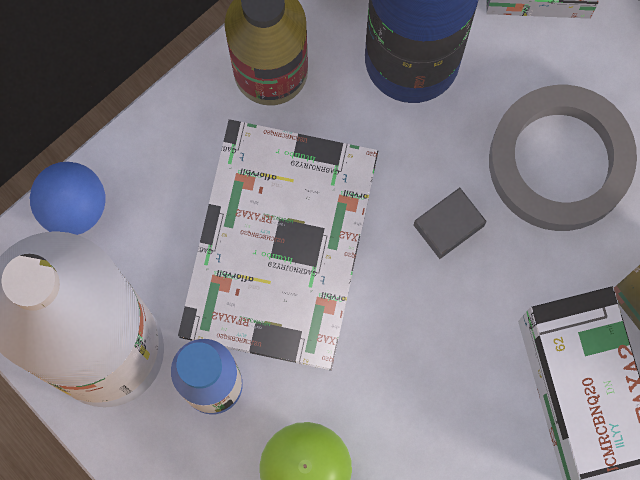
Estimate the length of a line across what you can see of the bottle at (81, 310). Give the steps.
Physical size ≈ 8.9 cm
Endpoints: (41, 379), (111, 260)
Apparent size = √((111 - 41)² + (379 - 260)²) = 138 px
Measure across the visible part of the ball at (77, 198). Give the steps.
Physical size ≈ 5.5 cm
Endpoints: (30, 193), (104, 201)
Apparent size = √((104 - 30)² + (201 - 193)²) = 74 px
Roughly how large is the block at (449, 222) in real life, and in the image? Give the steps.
Physical size ≈ 4.5 cm
Endpoints: (426, 240), (473, 205)
Apparent size = √((473 - 426)² + (240 - 205)²) = 59 px
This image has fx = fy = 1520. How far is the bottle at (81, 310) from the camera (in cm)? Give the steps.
Distance = focal length × physical size / apparent size = 1520 × 8.9 / 138 = 98.0 cm
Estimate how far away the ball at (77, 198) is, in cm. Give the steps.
Distance = focal length × physical size / apparent size = 1520 × 5.5 / 74 = 113.0 cm
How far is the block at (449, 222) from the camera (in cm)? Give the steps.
Distance = focal length × physical size / apparent size = 1520 × 4.5 / 59 = 115.9 cm
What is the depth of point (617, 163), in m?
1.162
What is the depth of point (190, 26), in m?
2.075
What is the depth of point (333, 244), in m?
1.162
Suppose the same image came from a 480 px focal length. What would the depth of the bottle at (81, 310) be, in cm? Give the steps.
Distance = focal length × physical size / apparent size = 480 × 8.9 / 138 = 31.0 cm
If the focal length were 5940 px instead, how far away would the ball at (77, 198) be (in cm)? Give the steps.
Distance = focal length × physical size / apparent size = 5940 × 5.5 / 74 = 441.5 cm
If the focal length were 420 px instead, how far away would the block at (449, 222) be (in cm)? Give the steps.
Distance = focal length × physical size / apparent size = 420 × 4.5 / 59 = 32.0 cm
